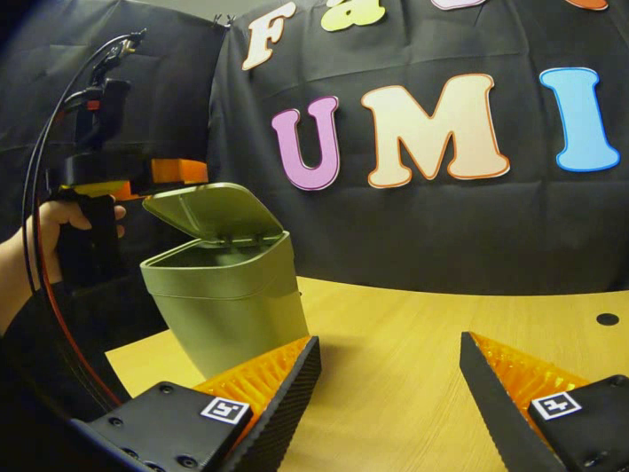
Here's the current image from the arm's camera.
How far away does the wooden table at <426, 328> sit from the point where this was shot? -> Maybe 55.6cm.
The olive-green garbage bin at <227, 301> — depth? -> That's 34.6cm.
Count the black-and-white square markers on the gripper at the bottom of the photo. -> There are two square markers.
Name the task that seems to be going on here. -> Opening or closing a bin's lid
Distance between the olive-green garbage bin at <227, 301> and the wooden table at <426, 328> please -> Roughly 42.8cm.
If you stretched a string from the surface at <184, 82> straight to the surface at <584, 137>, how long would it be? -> That's roughly 139.4cm.
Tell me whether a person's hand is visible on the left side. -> Yes, it is.
